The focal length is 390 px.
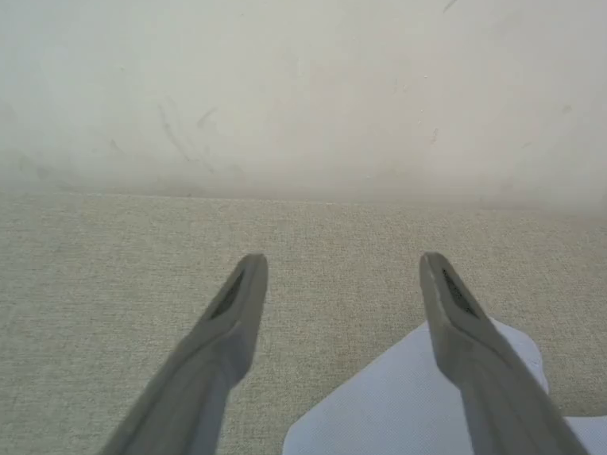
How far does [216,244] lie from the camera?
30.6cm

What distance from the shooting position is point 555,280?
284 millimetres

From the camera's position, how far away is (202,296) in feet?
0.896

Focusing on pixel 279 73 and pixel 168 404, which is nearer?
pixel 168 404

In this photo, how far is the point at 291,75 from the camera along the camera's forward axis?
36.6 cm

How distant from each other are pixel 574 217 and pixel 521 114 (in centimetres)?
11.5

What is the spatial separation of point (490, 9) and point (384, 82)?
0.109 m

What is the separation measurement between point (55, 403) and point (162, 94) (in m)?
0.285

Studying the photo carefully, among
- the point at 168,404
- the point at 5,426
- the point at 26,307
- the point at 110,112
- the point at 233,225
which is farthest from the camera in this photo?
the point at 110,112

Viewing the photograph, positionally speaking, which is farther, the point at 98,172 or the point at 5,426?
the point at 98,172

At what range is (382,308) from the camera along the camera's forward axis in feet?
0.876

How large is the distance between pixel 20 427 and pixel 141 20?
0.304 meters

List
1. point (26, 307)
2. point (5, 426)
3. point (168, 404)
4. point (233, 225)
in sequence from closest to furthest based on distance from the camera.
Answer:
1. point (168, 404)
2. point (5, 426)
3. point (26, 307)
4. point (233, 225)

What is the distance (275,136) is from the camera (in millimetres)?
424

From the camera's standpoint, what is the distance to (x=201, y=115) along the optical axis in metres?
0.415

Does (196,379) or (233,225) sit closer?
(196,379)

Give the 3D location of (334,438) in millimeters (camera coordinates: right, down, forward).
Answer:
(17, 113, 213)

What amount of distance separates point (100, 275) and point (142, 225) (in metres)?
0.050

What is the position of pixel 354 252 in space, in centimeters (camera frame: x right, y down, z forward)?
(4.0, 1.9, 30.3)

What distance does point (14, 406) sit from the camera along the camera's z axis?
0.739ft

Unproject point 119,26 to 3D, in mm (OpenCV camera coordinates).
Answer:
(-158, -173, 347)

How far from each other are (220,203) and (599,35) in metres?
0.357

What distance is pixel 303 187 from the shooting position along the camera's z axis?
0.479m
